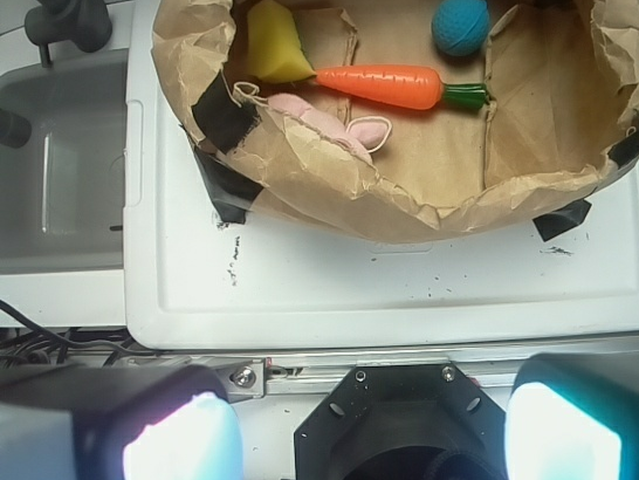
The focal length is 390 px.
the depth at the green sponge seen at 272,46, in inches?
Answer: about 10.0 inches
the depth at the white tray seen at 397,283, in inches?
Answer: about 10.8 inches
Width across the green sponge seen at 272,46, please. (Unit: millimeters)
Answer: about 37 millimeters
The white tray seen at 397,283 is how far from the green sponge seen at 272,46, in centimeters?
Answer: about 18.3 centimeters
